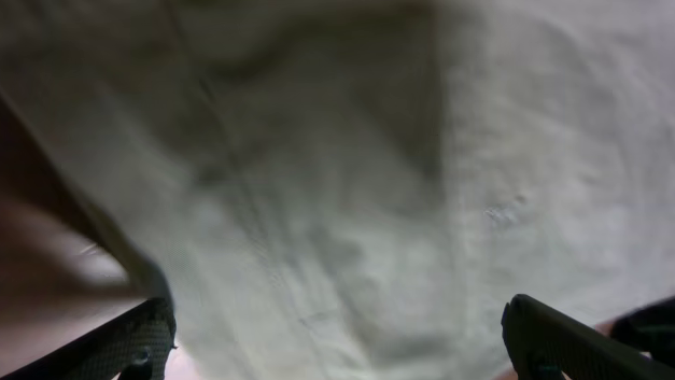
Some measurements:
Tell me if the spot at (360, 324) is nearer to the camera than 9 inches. Yes.
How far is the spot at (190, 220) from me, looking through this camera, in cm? That's 9.5 centimetres.
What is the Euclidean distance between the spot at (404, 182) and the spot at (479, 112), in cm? My estimate is 3.9 centimetres.
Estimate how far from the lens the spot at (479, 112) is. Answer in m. Approximately 0.129 metres.
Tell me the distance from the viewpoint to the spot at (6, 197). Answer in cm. Maybe 7.5 centimetres.
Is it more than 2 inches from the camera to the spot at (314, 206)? Yes.
